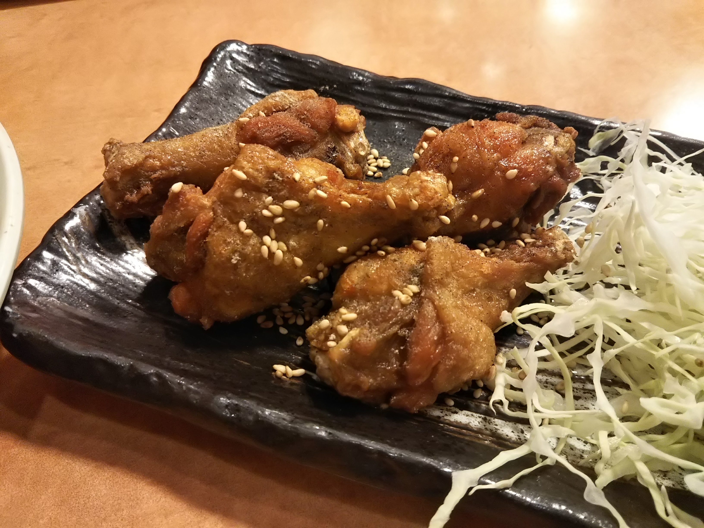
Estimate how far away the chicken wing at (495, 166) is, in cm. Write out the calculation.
Opposite edges: (411, 170), (579, 170)
Real size ≈ 5.5 cm
Size in the image = 579 − 411 = 168 px
Focal length ≈ 610 px
Depth = focal length × real size / size in the image = 610 × 5.5 / 168 = 20.0 cm
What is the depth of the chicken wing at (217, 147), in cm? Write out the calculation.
Opposite edges: (103, 174), (365, 126)
Real size ≈ 9.0 cm
Size in the image = √((365 − 103)² + (174 − 126)²) = 266 px
Depth = focal length × real size / size in the image = 610 × 9.0 / 266 = 20.6 cm
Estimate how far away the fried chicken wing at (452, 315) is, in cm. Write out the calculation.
Opposite edges: (306, 336), (574, 258)
Real size ≈ 7.7 cm
Size in the image = √((574 − 306)² + (336 − 258)²) = 279 px
Depth = focal length × real size / size in the image = 610 × 7.7 / 279 = 16.8 cm
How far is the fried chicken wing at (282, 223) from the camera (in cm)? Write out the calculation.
Opposite edges: (170, 297), (441, 173)
Real size ≈ 8.8 cm
Size in the image = √((441 − 170)² + (297 − 173)²) = 298 px
Depth = focal length × real size / size in the image = 610 × 8.8 / 298 = 18.0 cm
